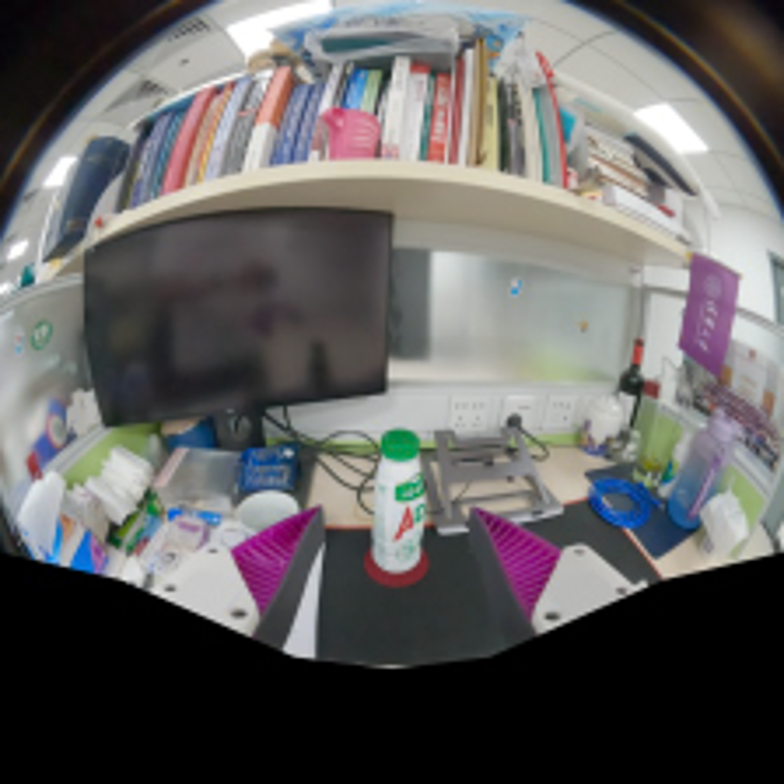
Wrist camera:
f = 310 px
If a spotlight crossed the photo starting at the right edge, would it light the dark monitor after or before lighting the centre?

After.

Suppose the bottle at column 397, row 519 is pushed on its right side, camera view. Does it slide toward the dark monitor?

Yes.

